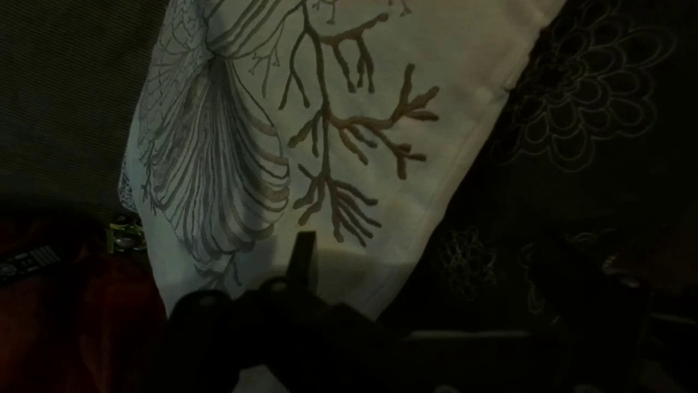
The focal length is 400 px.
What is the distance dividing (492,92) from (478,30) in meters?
0.03

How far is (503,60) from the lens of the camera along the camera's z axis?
176 mm

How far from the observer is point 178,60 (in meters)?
0.31

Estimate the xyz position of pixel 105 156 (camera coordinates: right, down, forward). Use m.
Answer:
(-0.419, -0.071, 0.680)

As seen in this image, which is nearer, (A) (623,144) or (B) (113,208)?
(A) (623,144)

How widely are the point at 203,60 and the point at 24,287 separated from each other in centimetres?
65.8

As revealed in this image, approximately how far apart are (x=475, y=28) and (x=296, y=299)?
14.0 centimetres

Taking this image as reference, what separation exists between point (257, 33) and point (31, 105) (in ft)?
1.93

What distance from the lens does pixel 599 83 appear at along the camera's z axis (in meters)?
0.19

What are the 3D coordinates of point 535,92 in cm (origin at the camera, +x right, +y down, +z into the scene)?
(9.7, -5.7, 21.3)

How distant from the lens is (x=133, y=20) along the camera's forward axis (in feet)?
1.98

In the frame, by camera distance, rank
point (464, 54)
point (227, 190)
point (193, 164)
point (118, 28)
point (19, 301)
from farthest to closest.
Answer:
point (19, 301), point (118, 28), point (193, 164), point (227, 190), point (464, 54)

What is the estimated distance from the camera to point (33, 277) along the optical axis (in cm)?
69.8

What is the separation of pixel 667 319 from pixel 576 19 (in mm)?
162

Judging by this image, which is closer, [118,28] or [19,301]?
[118,28]

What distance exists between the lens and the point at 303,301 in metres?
0.11

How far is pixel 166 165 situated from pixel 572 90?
0.28 m

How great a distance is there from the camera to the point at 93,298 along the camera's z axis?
2.307ft

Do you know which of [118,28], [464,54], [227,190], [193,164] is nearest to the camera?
[464,54]

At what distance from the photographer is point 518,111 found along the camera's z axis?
0.21m

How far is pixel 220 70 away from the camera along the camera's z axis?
26.6 cm

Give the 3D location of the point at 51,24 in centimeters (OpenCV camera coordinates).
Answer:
(-43.5, -25.3, 58.0)

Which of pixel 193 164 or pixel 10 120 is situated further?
pixel 10 120
